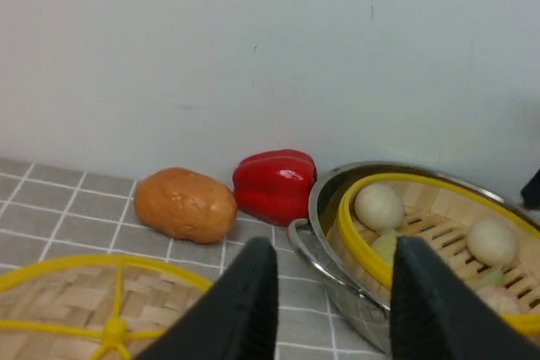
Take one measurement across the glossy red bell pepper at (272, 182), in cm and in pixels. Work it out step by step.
Real size ≈ 7.0 cm
Edges: (264, 220), (280, 150)
Size in the image = √((280 − 264)² + (220 − 150)²) = 72 px
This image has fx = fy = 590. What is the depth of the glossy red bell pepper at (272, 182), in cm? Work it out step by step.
Depth = focal length × real size / size in the image = 590 × 7.0 / 72 = 57.4 cm
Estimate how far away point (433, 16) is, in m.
0.566
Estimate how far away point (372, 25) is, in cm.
56.0
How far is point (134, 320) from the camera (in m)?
0.387
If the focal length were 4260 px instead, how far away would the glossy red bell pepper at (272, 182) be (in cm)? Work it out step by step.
Depth = focal length × real size / size in the image = 4260 × 7.0 / 72 = 414.2 cm
